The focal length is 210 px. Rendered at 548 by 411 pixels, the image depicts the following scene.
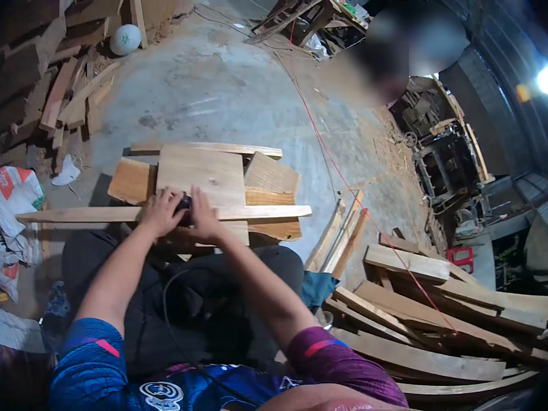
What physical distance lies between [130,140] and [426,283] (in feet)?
5.044

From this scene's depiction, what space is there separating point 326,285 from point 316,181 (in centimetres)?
53.9

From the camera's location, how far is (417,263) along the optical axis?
943 millimetres

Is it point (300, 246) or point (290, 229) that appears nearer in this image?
point (290, 229)

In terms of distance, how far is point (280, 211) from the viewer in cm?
72.2

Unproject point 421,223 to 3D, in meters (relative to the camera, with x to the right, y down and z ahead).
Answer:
(1.595, 0.181, 1.878)

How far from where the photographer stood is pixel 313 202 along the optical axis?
1048mm

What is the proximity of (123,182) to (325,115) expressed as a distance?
1307 mm

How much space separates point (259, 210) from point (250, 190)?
0.102 metres

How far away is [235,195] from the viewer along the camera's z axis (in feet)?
2.180

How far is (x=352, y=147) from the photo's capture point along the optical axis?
1422 millimetres

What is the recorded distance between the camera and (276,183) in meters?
0.836

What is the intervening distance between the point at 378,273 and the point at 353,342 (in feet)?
1.763

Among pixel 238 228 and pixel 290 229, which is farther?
pixel 290 229

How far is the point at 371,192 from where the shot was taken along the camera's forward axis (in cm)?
142.4

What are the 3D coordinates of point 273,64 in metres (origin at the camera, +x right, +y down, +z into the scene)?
(0.007, -1.005, 1.270)

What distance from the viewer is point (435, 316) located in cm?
70.8

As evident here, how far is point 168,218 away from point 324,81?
1.724 metres

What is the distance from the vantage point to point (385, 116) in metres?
2.139

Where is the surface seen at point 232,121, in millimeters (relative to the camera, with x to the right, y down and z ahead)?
(-194, -402, 936)

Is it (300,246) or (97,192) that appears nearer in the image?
(97,192)
